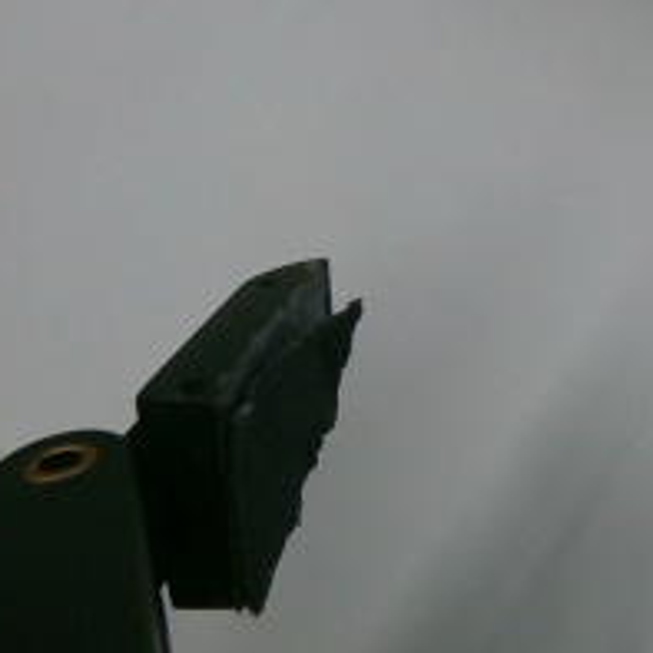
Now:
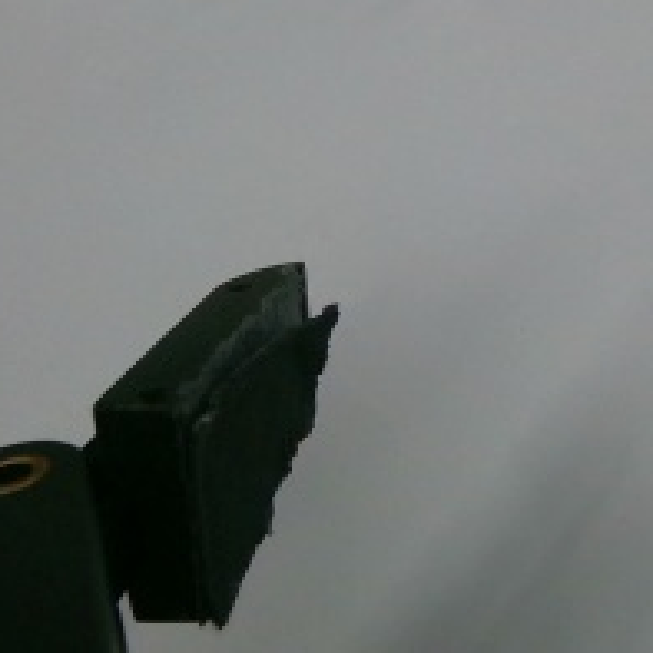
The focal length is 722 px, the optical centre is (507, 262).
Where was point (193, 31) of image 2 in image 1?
[120, 45]
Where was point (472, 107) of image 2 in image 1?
[418, 109]
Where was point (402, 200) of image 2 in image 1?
[351, 213]
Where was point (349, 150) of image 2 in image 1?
[293, 163]
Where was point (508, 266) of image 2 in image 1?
[465, 275]
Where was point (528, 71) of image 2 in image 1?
[474, 66]
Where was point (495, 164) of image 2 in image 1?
[446, 167]
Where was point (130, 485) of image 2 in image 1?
on the gripper
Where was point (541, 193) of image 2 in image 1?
[495, 195]
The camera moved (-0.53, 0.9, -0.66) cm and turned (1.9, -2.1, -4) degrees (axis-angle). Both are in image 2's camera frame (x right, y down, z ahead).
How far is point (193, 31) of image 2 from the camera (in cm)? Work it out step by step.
Same point in image 1: (120, 45)
Lens distortion: small
With the camera's turn undone = (120, 45) rotated by (-1.9, 2.1, 4) degrees = (172, 50)
Disparity in x = 172 - 193 = -21 px
Pixels from centre = 172 - 507 = -335 px
Depth = (focal length * move right - pixels from centre * move ahead) / disparity = (722 * (-0.53) - (-335) * (-0.66)) / (-21) = (-382.66 - 221.1) / (-21) = -603.76 / (-21) = 28.8 cm
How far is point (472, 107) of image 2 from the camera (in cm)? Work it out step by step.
Same point in image 1: (418, 109)
Lens distortion: small
With the camera's turn undone = (418, 109) rotated by (-1.9, 2.1, 4) degrees = (455, 129)
Disparity in y = 129 - 107 = 22 px
Pixels from centre = 129 - 262 = -133 px
Depth = (focal length * move down - pixels from centre * move ahead) / disparity = (722 * 0.9 - (-133) * (-0.66)) / 22 = (649.8 - 87.78) / 22 = 562.02 / 22 = 25.5 cm
